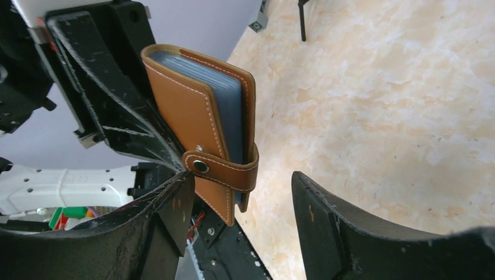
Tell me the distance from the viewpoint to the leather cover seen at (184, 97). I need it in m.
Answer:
0.126 m
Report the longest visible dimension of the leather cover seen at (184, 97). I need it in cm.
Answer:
10.7 cm
